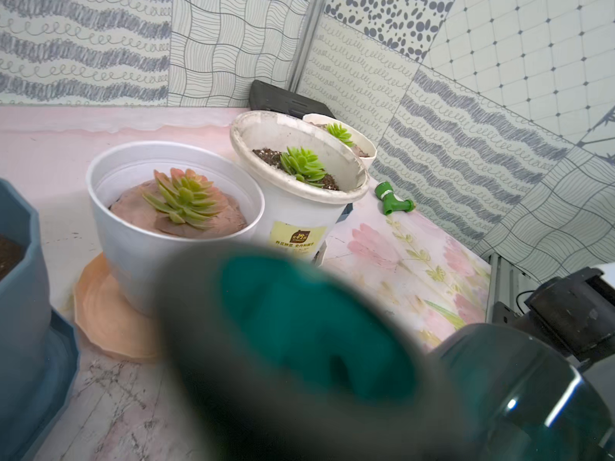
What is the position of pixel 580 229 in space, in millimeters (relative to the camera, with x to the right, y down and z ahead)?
(576, -1, 537)

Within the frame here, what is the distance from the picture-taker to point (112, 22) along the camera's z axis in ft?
1.406

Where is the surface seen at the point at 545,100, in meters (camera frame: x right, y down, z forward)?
(0.477, -0.244, 0.507)

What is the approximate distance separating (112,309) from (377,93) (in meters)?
0.724

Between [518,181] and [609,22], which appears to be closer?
[609,22]

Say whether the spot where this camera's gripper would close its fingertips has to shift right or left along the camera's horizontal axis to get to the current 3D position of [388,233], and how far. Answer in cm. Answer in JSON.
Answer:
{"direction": "right", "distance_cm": 16.4}

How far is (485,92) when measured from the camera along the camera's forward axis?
0.558m

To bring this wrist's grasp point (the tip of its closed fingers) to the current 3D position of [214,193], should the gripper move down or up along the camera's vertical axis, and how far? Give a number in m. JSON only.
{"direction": "up", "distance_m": 0.081}

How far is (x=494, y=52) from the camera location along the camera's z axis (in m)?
0.529

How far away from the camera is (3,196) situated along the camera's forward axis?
5.88 inches

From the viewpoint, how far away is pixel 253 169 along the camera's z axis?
24.1 centimetres

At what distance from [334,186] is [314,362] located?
268mm

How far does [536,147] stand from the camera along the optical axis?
53.6 cm

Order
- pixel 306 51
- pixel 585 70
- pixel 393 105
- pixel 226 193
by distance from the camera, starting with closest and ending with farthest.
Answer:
pixel 226 193
pixel 585 70
pixel 393 105
pixel 306 51

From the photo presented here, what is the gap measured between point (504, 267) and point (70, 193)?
81.4 cm

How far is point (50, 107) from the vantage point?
0.405 metres

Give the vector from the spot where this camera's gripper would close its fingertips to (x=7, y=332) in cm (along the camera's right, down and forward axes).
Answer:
(-14.1, -0.3, 2.7)

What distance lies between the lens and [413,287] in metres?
0.430

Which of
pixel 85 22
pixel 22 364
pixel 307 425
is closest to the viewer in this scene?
pixel 307 425

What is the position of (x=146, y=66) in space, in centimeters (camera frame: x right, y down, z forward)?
(-31.5, -30.2, 50.4)

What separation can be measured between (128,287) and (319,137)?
0.279 m

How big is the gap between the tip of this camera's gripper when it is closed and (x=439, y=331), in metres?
0.356

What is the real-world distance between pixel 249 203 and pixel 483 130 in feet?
1.952

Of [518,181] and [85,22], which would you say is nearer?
[85,22]

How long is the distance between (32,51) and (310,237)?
49.4cm

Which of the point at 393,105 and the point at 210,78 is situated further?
the point at 393,105

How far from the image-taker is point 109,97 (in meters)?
0.491
